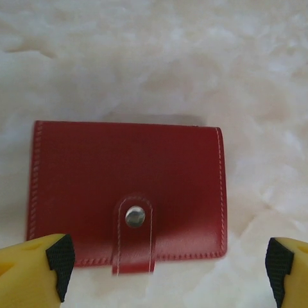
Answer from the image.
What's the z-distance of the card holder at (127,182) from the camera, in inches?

5.3

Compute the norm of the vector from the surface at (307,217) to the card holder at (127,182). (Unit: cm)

12.7

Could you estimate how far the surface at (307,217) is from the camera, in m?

0.167

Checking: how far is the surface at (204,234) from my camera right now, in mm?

137

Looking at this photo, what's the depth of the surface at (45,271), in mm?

77

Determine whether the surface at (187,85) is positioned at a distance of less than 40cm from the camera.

Yep

